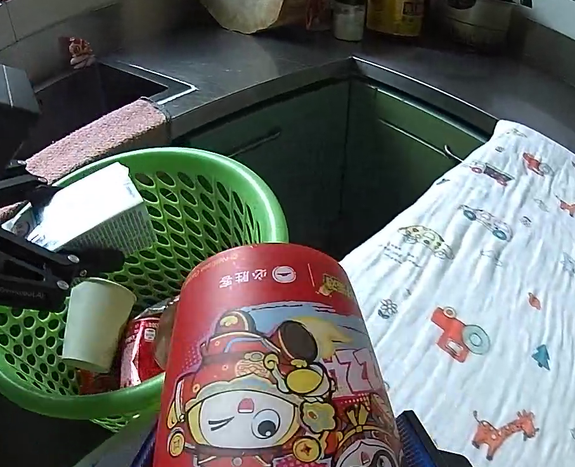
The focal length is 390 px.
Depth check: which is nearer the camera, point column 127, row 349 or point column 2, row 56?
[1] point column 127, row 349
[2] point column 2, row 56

1

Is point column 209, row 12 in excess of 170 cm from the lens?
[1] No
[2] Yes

1

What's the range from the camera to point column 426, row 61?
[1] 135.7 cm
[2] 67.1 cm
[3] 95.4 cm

2

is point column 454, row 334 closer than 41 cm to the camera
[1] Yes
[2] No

1

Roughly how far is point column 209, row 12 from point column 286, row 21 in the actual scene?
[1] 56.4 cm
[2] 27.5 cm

2

